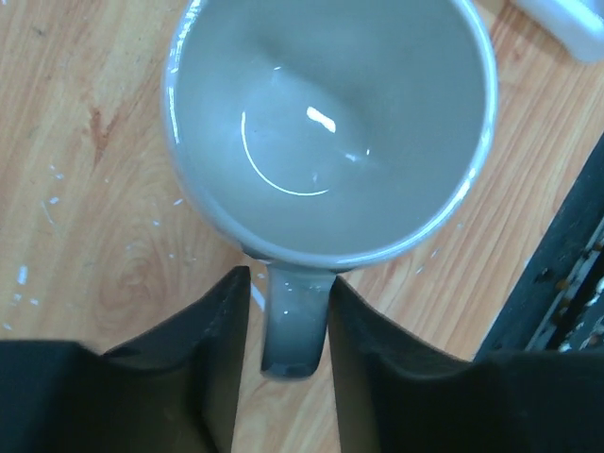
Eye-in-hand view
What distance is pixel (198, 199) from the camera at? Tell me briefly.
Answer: The z-distance from the camera to pixel (198, 199) is 9.3 centimeters.
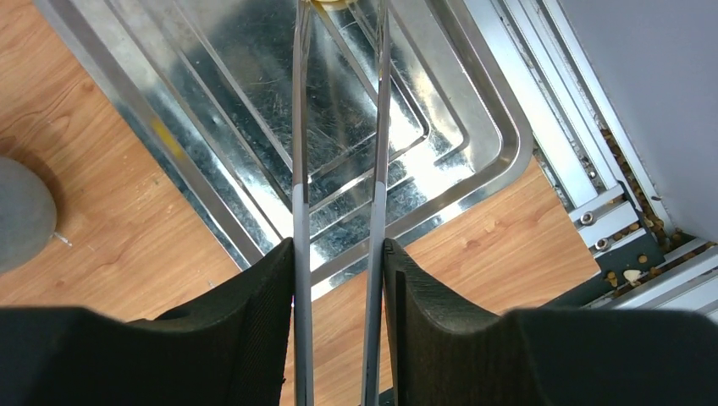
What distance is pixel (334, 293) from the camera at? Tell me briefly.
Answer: The z-distance from the camera to pixel (334, 293) is 32.5 centimeters.
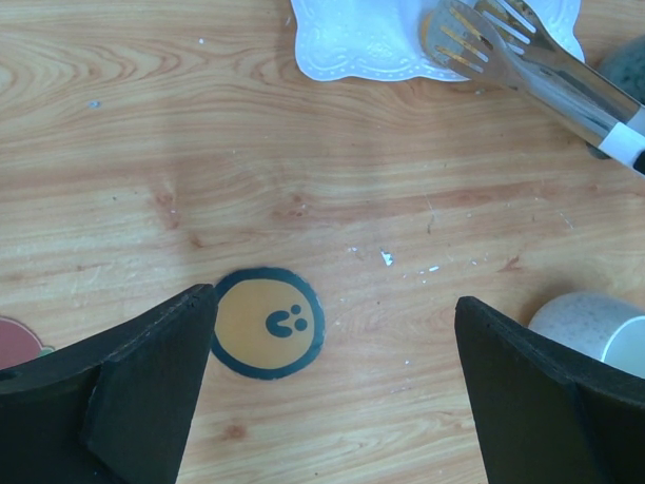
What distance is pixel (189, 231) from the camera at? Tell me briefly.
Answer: The z-distance from the camera to pixel (189, 231) is 32.1 centimeters.
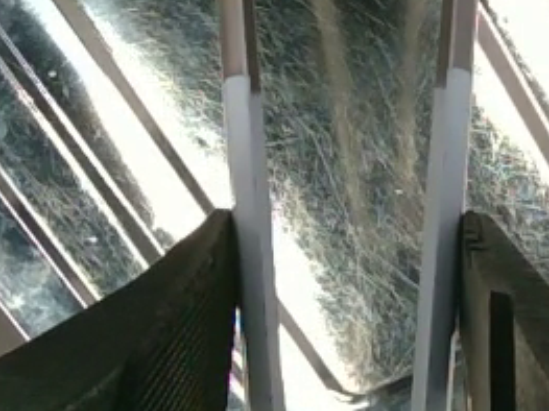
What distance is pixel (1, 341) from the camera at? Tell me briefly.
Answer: The z-distance from the camera to pixel (1, 341) is 26.5 centimeters.
